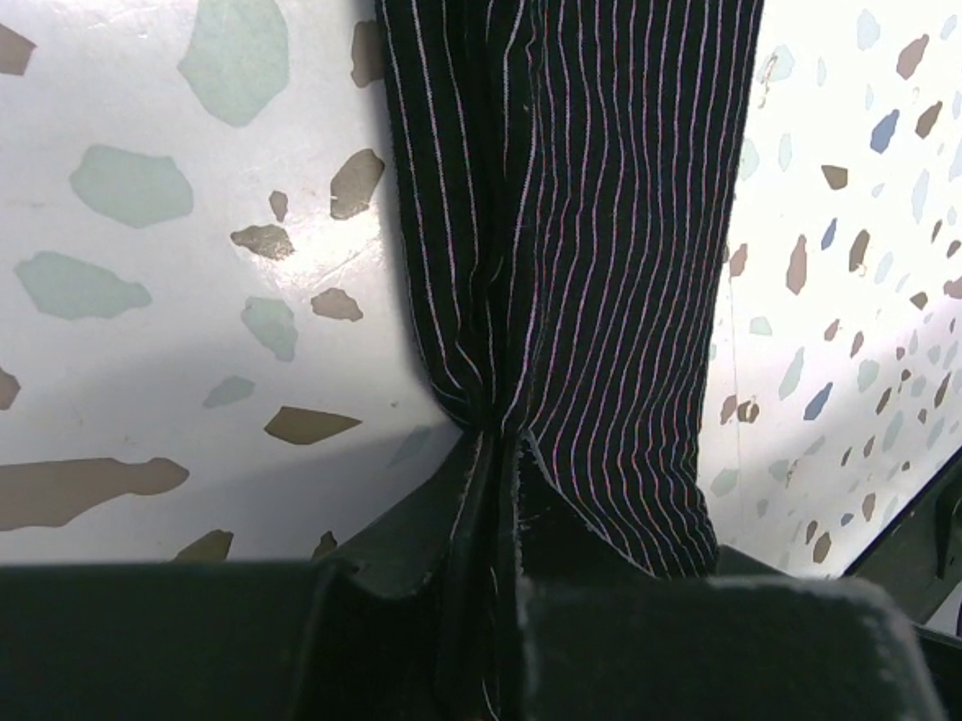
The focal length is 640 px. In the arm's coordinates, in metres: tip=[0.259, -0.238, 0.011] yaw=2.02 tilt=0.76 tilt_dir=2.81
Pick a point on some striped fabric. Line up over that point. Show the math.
Striped fabric: pixel (568, 74)
Going straight down, the gripper lands at: (486, 429)
Error right in the image ≈ 0.019 m
Error up in the image ≈ 0.080 m
Image right, in the arm's axes = (cos(yaw), sin(yaw)) = (cos(2.02), sin(2.02)) = (-0.434, 0.901)
Image up, in the arm's axes = (-sin(yaw), cos(yaw)) = (-0.901, -0.434)
Move = error right · image right + error up · image up = 0.019 · (-0.434, 0.901) + 0.080 · (-0.901, -0.434) = (-0.080, -0.018) m
New position = tip + move = (0.259, -0.238) + (-0.080, -0.018) = (0.179, -0.256) m
Length of the move = √((-0.080)² + (-0.018)²) = 0.082 m
Lined up already (within 0.02 m)? 0.082 ≥ 0.02, so no
